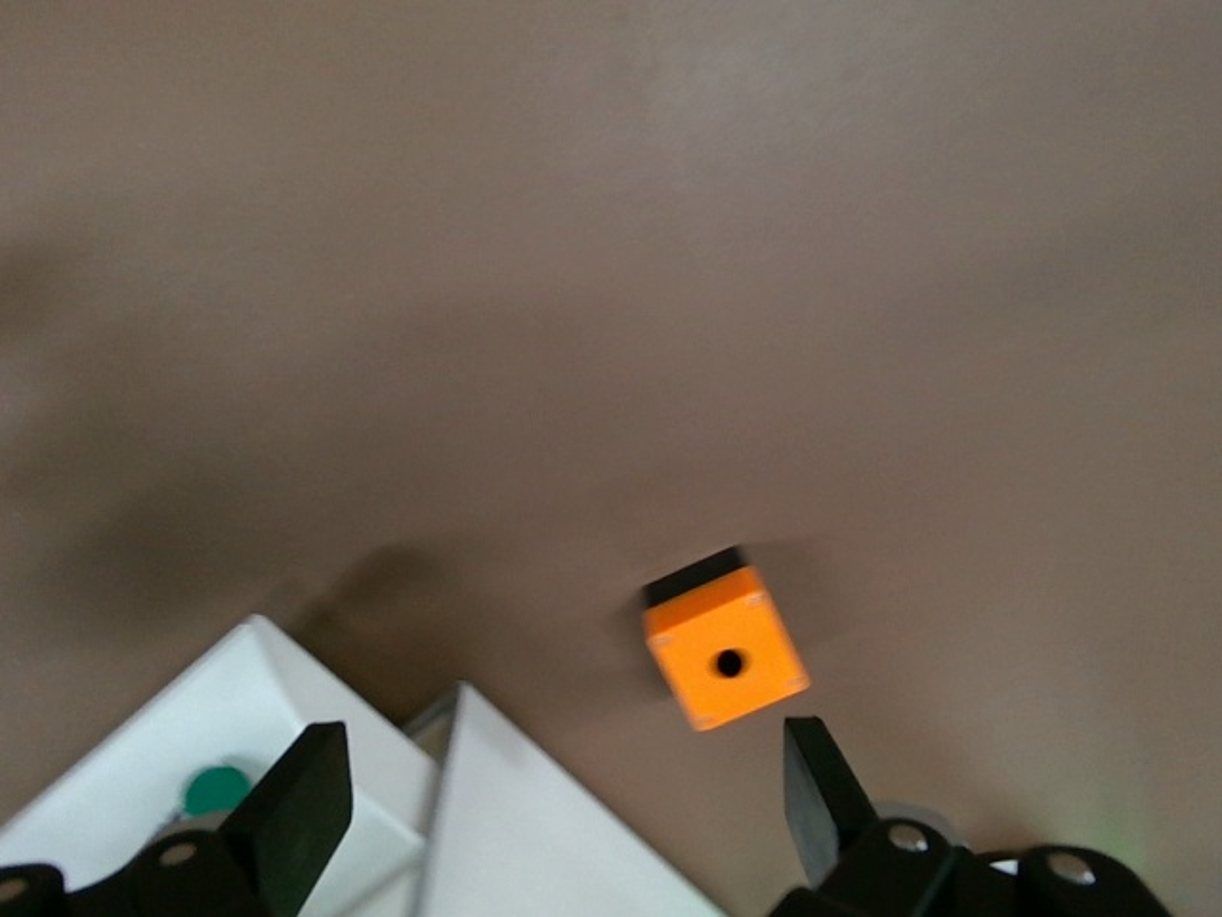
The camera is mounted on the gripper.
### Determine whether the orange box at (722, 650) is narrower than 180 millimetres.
Yes.

